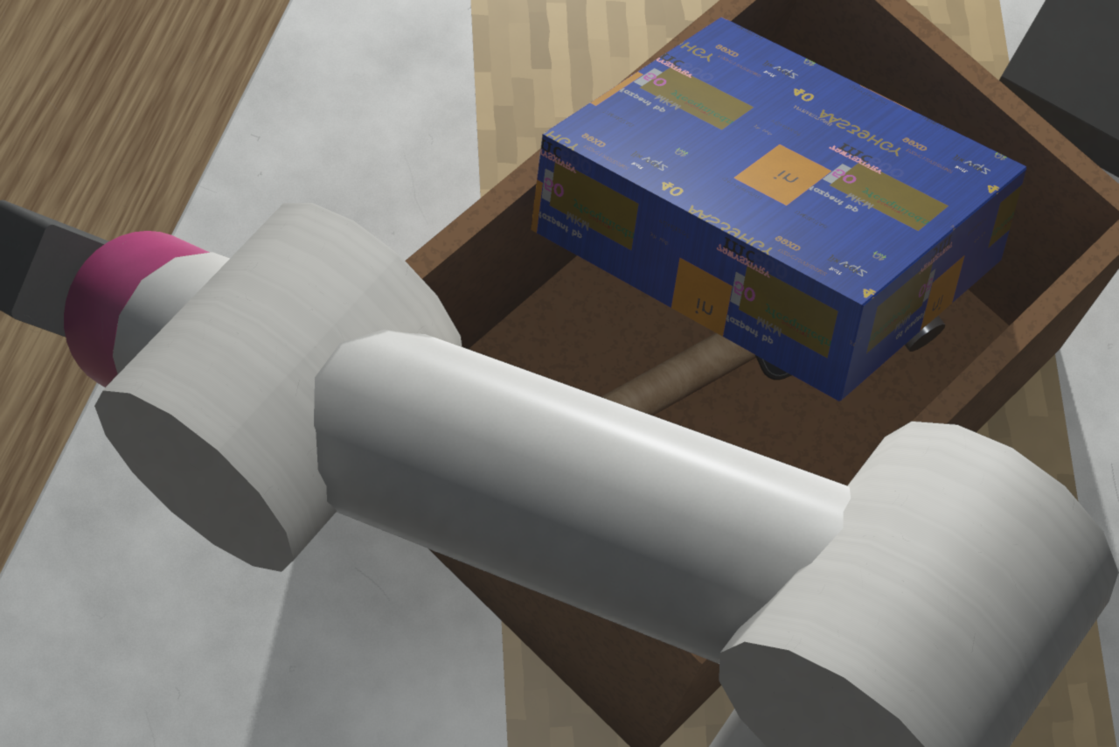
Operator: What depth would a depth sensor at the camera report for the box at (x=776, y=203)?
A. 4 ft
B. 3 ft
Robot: A
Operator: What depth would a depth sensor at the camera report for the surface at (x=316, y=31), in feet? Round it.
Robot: 5 ft
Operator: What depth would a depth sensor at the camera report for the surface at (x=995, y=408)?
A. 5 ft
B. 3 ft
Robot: A
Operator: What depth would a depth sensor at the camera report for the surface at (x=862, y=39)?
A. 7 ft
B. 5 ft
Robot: B
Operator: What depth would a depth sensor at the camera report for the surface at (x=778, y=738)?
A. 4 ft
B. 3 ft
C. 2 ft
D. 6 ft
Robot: B
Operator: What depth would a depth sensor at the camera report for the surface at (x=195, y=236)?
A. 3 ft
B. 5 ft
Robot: B
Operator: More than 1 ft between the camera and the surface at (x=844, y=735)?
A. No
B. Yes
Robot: B
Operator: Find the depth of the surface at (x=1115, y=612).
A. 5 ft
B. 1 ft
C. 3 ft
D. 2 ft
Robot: A
